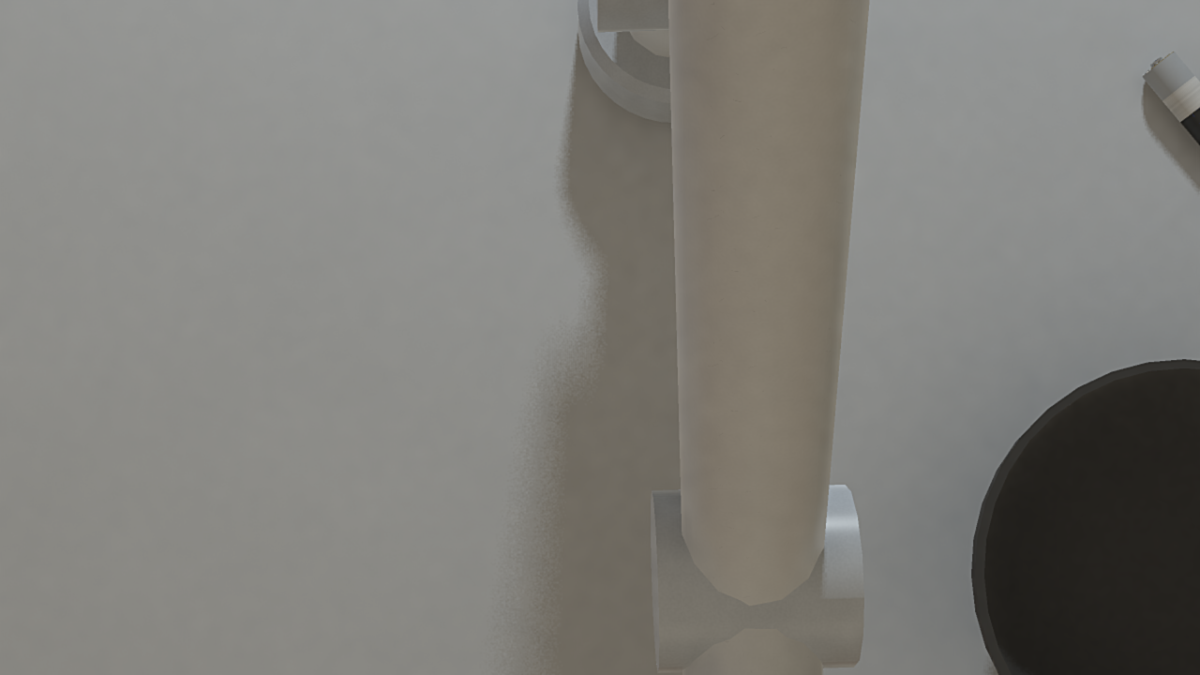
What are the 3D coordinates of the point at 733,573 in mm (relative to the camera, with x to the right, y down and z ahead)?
(38, 67, 477)

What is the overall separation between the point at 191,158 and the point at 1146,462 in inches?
14.32

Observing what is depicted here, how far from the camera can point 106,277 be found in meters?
0.619

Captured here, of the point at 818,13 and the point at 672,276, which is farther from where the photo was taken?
the point at 672,276

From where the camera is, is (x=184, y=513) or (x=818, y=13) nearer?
(x=818, y=13)

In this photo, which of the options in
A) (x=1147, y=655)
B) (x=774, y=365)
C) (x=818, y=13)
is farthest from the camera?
(x=1147, y=655)

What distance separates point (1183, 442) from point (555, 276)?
0.231m

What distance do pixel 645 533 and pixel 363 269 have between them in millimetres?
141

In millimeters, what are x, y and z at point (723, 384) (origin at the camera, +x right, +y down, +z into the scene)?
(30, 12, 418)

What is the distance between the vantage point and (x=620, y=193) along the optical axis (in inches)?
24.56

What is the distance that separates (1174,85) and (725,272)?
0.301 metres

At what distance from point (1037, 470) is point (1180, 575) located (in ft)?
0.222

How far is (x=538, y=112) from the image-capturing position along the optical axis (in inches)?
24.71

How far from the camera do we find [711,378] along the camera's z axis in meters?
0.419

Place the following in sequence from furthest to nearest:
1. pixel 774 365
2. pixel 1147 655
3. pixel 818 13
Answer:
1. pixel 1147 655
2. pixel 774 365
3. pixel 818 13

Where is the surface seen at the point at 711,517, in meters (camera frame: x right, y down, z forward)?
(0.030, 0.049, 0.463)

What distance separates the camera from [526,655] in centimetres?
60.3

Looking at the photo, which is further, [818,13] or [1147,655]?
[1147,655]

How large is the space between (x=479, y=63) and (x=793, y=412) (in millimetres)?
257

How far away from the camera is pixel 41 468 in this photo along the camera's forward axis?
610mm

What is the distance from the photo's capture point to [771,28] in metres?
0.333

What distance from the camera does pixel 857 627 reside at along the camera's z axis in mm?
490

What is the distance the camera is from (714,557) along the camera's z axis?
0.476 metres
